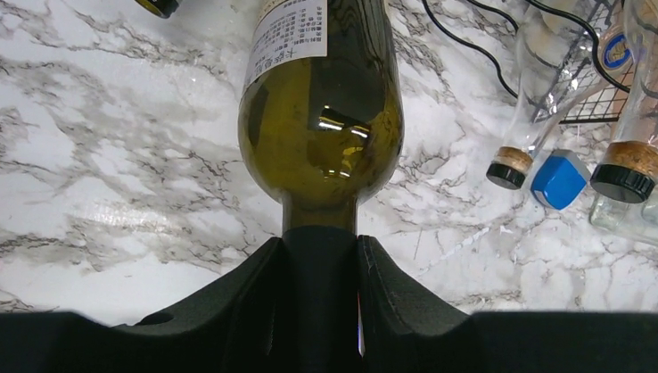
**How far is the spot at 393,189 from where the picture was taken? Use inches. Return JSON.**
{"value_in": 13.7}

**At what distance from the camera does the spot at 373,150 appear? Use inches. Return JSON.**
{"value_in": 5.4}

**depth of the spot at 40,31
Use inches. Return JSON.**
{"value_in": 10.3}

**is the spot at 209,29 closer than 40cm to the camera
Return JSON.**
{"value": true}

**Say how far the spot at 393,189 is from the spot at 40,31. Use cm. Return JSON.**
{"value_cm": 28.5}

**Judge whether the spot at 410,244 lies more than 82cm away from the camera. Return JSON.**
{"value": false}

